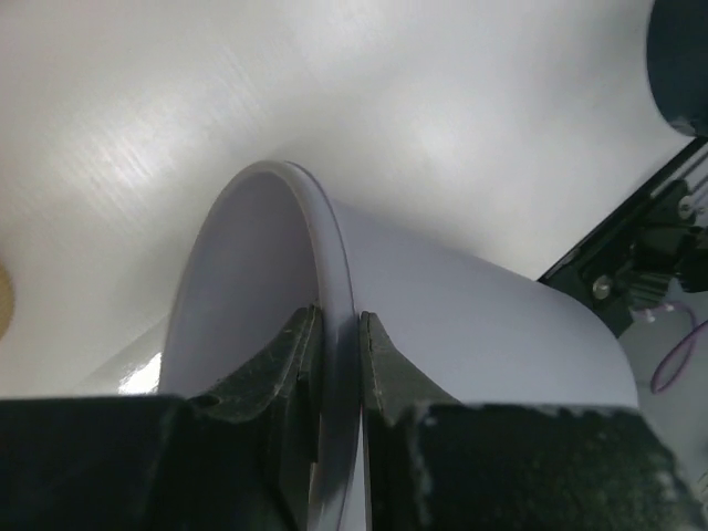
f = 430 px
**So which is further, the surface at (34, 45) or the surface at (334, 418)?
(A) the surface at (34, 45) (B) the surface at (334, 418)**
A

**is the surface at (77, 248) further away than 150 millimetres from cam
(A) Yes (B) No**
A

**Depth of the surface at (228, 23) from the viewer?
(A) 697 millimetres (B) 67 millimetres (C) 146 millimetres (D) 319 millimetres**
D

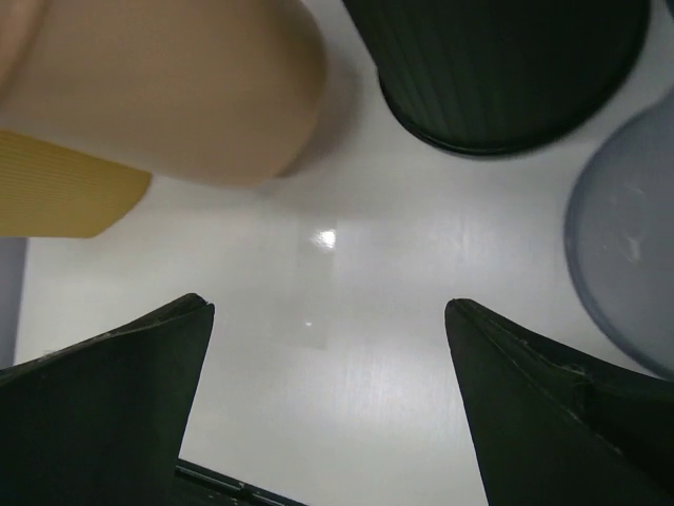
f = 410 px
**So which is further, the surface at (181, 119) or the surface at (392, 343)?
(A) the surface at (181, 119) (B) the surface at (392, 343)**
B

**is the surface at (77, 86) further away than 300 millimetres from cam
(A) No (B) Yes**
A

**Depth of the surface at (231, 486) from the viewer?
(A) 490 millimetres (B) 260 millimetres**
A

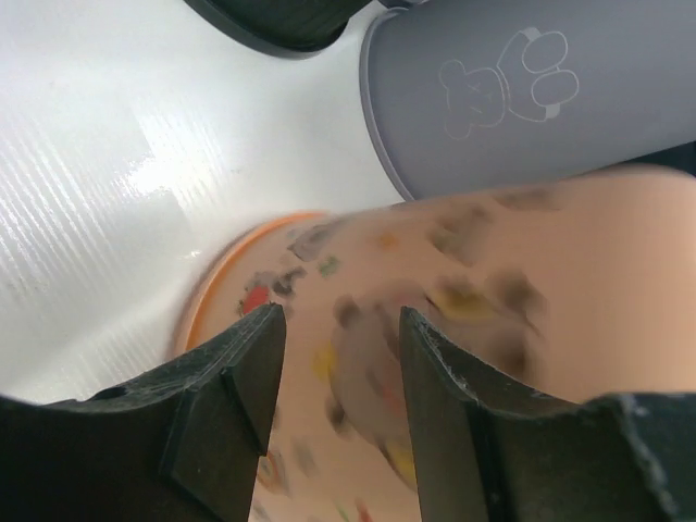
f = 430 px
**So which is further, the surface at (85, 216) or the surface at (519, 228)?
(A) the surface at (85, 216) (B) the surface at (519, 228)**
A

**is the surface at (346, 337) further away than 230 millimetres from cam
(A) Yes (B) No**
B

**Depth of the surface at (449, 190) from the viewer?
(A) 144 millimetres (B) 253 millimetres (C) 445 millimetres**
C

